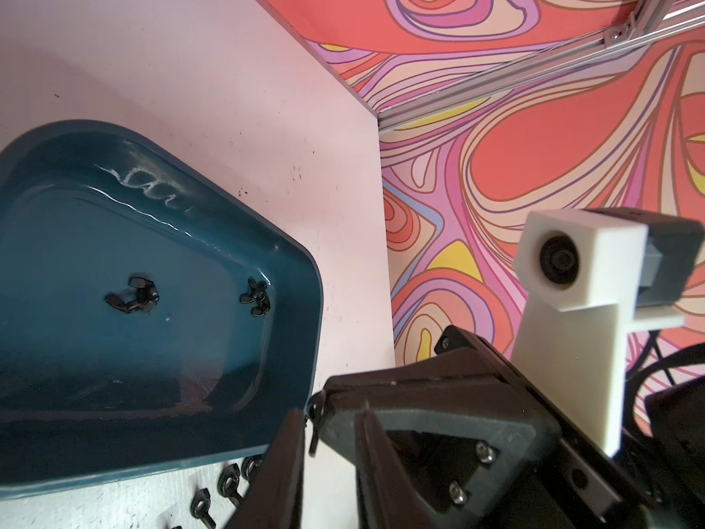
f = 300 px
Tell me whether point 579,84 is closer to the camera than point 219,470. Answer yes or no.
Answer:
no
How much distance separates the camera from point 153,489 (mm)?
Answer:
~209 mm
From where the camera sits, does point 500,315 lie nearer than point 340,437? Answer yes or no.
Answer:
no
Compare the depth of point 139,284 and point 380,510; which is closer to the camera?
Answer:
point 380,510
